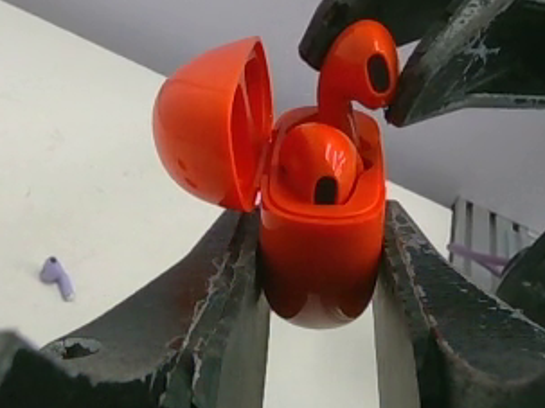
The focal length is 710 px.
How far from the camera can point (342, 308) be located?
0.386 ft

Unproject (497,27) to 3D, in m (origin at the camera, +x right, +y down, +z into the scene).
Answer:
(0.043, -0.033, 0.129)

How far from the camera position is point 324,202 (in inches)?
4.32

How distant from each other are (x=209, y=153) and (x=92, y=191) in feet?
1.636

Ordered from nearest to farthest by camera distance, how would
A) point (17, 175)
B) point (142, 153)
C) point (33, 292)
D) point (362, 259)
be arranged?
1. point (362, 259)
2. point (33, 292)
3. point (17, 175)
4. point (142, 153)

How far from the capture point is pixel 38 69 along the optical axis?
2.321ft

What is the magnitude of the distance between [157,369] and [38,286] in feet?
1.463

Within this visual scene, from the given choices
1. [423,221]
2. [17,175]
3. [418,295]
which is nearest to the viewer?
[418,295]

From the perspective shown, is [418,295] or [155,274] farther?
[155,274]

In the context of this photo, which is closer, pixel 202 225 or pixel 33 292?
pixel 33 292

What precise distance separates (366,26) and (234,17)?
0.691 metres

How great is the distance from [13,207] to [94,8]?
1.195 feet

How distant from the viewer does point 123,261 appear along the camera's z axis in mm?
532

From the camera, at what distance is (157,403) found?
0.055m

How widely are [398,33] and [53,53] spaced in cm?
67.8

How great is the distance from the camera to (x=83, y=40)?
795mm

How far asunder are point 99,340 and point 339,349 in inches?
18.62

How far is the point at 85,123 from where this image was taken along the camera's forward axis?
25.99 inches

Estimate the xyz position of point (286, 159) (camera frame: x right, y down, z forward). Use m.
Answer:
(0.002, -0.007, 0.112)

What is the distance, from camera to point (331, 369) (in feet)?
1.701

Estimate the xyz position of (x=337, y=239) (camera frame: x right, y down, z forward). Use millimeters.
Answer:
(10, 5, 109)

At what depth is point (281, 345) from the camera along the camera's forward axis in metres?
0.518
